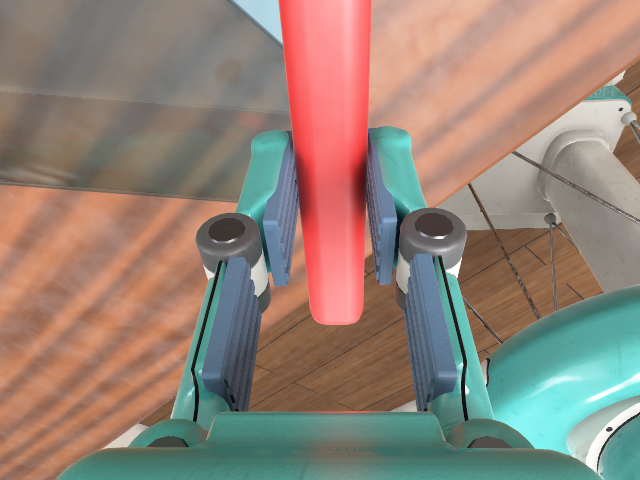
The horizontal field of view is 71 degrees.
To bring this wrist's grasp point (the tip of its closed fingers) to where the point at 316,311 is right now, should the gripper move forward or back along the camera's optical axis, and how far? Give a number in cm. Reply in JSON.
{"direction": "forward", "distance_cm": 4.1}

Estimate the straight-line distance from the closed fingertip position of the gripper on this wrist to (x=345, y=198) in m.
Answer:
0.005

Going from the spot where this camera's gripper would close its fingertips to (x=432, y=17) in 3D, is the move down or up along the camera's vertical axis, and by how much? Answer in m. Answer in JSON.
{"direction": "up", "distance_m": 0.143}

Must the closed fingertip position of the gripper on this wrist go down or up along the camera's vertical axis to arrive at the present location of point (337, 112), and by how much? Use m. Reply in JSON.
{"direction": "up", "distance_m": 0.018}

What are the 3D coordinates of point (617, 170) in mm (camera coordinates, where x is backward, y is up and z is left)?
(-849, 132, -567)

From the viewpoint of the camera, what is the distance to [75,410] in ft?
2.393

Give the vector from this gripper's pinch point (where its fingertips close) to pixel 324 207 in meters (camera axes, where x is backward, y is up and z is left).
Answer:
(-0.004, -0.005, 0.002)

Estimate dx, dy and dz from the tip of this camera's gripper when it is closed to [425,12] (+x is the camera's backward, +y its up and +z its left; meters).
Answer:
(-0.181, 0.146, -0.071)

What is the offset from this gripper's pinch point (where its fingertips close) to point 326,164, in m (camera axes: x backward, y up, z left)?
(0.007, 0.006, 0.002)

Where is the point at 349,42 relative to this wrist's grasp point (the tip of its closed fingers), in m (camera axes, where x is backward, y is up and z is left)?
(0.030, 0.031, -0.003)

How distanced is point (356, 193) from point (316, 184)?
0.042 feet

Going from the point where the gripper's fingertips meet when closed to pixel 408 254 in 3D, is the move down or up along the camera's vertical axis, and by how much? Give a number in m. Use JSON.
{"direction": "down", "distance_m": 0.019}

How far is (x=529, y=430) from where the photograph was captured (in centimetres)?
45.3

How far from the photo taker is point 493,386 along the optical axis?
475 mm

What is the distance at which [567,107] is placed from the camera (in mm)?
364

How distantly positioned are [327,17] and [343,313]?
0.357 ft

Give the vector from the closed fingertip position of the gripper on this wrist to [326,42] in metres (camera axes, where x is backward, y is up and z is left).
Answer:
(0.030, 0.031, 0.002)

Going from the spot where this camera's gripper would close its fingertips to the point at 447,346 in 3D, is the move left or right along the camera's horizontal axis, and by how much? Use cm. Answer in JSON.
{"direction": "right", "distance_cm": 1.9}

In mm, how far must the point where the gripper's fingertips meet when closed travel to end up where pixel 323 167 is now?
9

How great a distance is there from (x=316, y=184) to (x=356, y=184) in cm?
1.2
